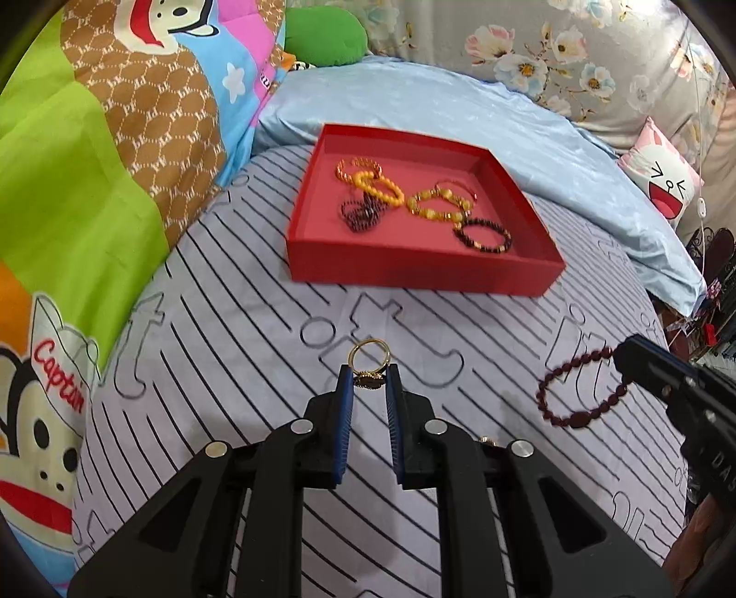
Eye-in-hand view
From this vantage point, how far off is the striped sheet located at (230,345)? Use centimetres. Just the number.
19
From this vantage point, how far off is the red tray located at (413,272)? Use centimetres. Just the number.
22
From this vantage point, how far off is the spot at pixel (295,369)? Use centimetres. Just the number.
19
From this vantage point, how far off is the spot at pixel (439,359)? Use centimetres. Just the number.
20
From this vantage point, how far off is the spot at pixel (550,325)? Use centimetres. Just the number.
23
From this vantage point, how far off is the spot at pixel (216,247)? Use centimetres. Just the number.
24
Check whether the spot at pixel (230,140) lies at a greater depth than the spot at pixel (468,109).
no
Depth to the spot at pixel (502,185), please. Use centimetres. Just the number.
32
